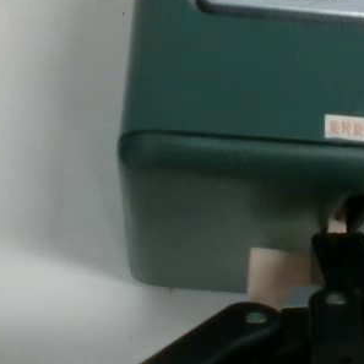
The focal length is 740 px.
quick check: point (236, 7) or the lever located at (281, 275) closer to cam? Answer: Point (236, 7)
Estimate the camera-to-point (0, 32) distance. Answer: 36.1 centimetres
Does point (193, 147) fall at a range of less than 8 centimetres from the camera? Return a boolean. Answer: False
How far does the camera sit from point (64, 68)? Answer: 35.6 centimetres
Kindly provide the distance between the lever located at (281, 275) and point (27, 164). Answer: 15.5 centimetres
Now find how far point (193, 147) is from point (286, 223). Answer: 5.0 centimetres
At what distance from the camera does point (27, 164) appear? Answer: 33.9 centimetres
